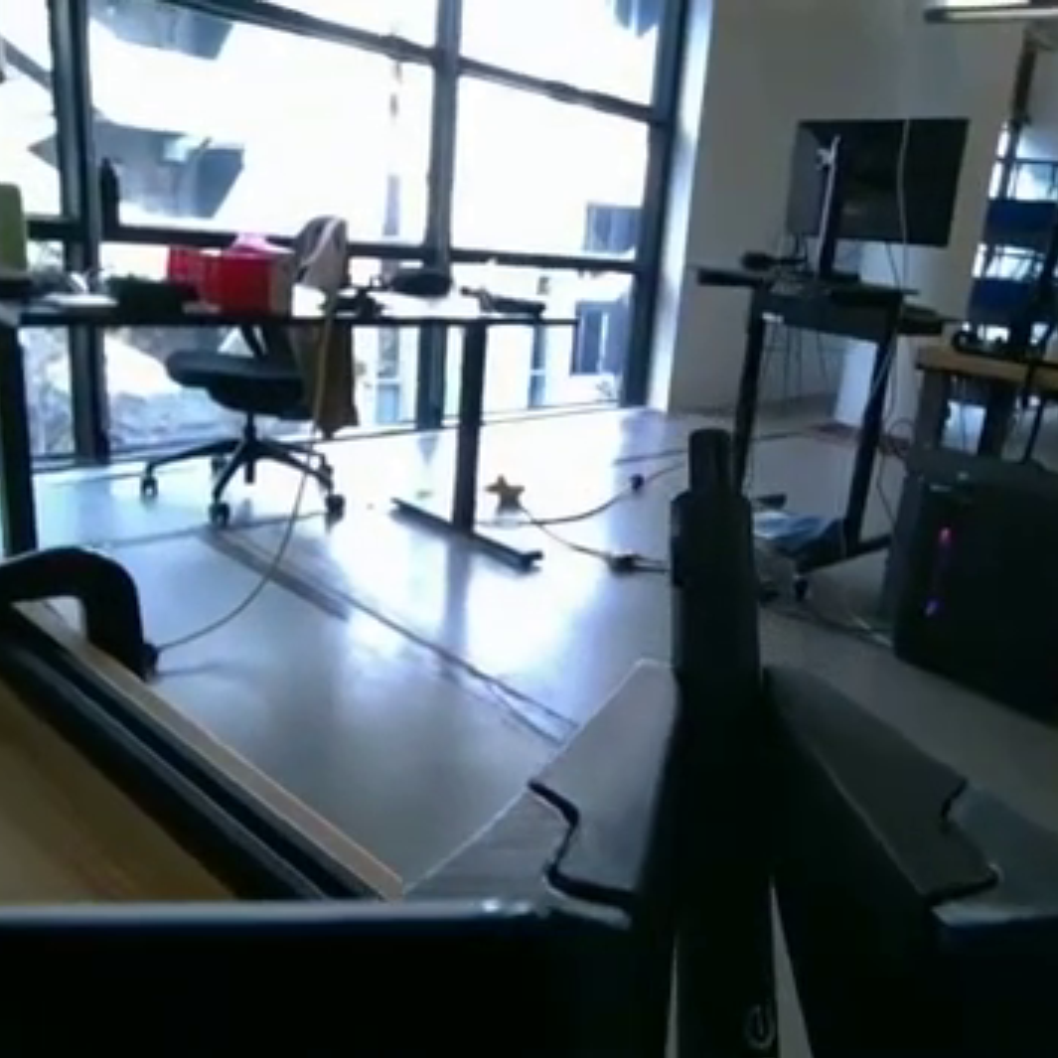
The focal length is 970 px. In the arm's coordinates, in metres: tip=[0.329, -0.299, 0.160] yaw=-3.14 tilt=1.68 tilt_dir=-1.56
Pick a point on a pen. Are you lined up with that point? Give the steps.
Pen: pixel (707, 600)
Going straight down, the gripper lands at: (729, 701)
Offset right in the picture ≈ -0.004 m
Offset up in the picture ≈ -0.001 m
Picture right, in the arm's axes = (cos(yaw), sin(yaw)) = (cos(-3.14), sin(-3.14)) = (-1.000, -0.002)
Picture up, in the arm's axes = (-sin(yaw), cos(yaw)) = (0.002, -1.000)
Move = offset right × picture right + offset up × picture up = -0.004 × (-1.000, -0.002) + (-0.001) × (0.002, -1.000) = (0.004, 0.001) m
New position = tip + move = (0.329, -0.299) + (0.004, 0.001) = (0.333, -0.298) m
Length of the move = √(0.004² + 0.001²) = 0.004 m
Lined up (within 0.02 m)? 0.004 < 0.02, so yes
